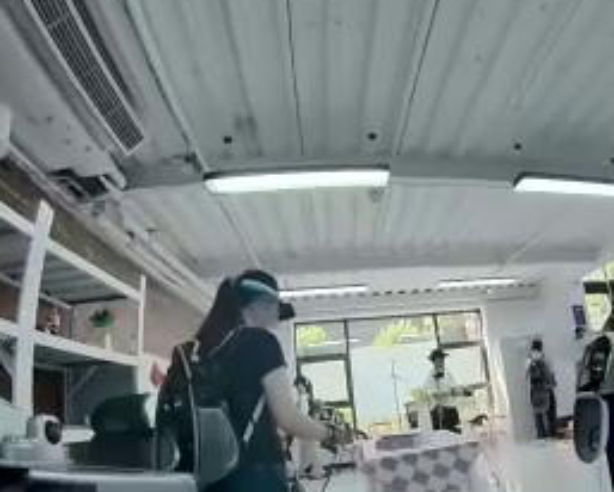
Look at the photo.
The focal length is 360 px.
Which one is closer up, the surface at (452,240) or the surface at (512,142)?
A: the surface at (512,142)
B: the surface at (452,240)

A

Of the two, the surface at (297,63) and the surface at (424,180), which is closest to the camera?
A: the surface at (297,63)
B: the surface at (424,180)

A

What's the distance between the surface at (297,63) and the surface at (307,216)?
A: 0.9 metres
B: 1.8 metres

B

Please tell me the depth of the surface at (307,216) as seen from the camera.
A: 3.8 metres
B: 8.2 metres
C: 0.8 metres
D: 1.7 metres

A

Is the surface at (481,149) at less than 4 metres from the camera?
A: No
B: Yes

B

